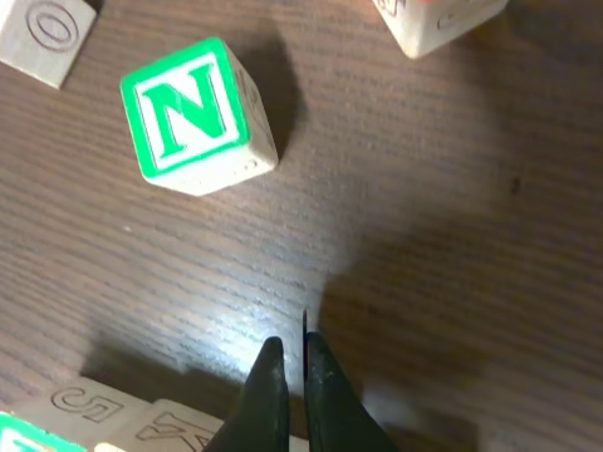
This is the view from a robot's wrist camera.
straight-line distance the point at (10,335) to the point at (354,58) (millimetres): 148
the point at (354,58) vs the point at (277,339) farther: point at (354,58)
which nearer the point at (155,251) vs the point at (182,183): point at (182,183)
viewer distance to the point at (450,261) (millimetres): 114
the point at (319,45) depth estimate (millimetres): 123
the point at (10,335) observed depth (millimetres): 137
distance from the point at (155,251) to the point at (277,339) (millimetres): 56
